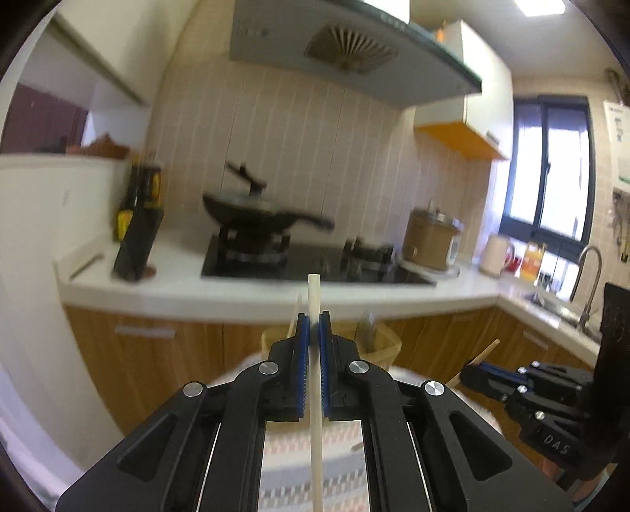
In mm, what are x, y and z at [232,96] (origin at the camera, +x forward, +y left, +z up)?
(777, 330, 668)

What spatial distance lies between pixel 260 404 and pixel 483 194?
160.5 centimetres

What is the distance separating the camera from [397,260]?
1.007 meters

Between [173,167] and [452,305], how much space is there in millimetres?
1136

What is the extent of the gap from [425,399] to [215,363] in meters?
0.530

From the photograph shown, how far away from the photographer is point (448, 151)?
1.199 metres

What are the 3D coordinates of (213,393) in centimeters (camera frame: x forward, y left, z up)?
(6.9, 3.5, -4.5)

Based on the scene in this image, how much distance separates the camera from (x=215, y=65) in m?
0.694

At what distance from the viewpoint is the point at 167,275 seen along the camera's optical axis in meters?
0.464

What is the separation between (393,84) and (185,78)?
0.881m

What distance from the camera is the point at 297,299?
48.8 centimetres

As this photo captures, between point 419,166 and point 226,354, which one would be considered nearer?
point 226,354

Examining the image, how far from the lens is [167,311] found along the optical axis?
0.397 meters

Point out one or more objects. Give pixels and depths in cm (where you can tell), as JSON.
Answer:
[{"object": "basket", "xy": [384, 349]}, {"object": "knife block", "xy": [138, 240], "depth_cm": 40.2}, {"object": "sink tap", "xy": [596, 277]}, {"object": "white counter", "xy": [177, 292], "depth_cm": 41.0}, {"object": "pale wooden chopstick", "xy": [315, 378]}, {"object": "rice cooker", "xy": [431, 244], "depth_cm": 94.3}]

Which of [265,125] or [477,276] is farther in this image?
[477,276]

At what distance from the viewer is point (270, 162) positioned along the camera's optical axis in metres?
0.929

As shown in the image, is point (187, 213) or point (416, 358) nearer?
point (416, 358)

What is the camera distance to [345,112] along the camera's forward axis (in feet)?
3.116
